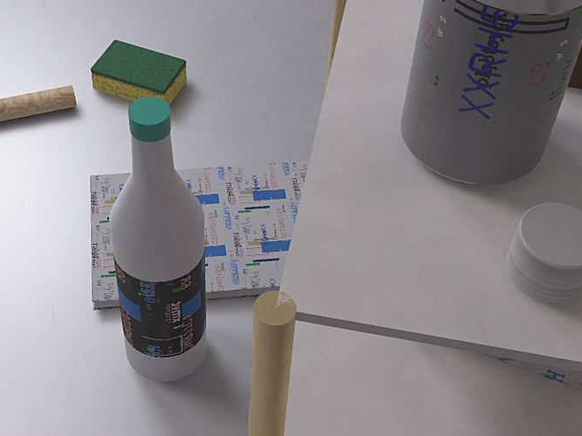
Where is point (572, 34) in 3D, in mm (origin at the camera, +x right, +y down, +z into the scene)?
(120, -79, 415)

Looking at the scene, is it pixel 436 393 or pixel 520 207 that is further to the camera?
pixel 436 393

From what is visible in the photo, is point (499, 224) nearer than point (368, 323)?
No

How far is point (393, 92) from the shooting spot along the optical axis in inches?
20.57

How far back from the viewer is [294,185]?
41.18 inches

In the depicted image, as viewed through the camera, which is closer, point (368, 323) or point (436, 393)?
point (368, 323)

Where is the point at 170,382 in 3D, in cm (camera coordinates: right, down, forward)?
(-11.1, 15.2, 89.0)

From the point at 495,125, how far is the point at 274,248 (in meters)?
0.557

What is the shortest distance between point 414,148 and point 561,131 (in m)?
0.086

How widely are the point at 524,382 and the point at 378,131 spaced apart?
18.3 centimetres

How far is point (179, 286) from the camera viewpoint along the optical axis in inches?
31.19

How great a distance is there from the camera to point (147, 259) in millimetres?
757

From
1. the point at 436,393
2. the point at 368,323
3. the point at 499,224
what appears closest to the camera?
the point at 368,323

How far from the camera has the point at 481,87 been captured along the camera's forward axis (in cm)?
43.0

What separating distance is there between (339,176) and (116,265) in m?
0.363

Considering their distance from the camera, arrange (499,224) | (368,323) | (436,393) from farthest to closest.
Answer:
(436,393)
(499,224)
(368,323)

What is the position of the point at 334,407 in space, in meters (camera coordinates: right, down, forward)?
(0.025, 0.108, 0.553)

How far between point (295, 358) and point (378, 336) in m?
0.053

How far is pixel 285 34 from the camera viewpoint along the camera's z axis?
1.242m

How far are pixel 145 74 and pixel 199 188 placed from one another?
0.582 feet

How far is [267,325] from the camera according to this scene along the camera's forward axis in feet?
1.371

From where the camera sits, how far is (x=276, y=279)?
959 millimetres

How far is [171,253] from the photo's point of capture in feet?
2.479
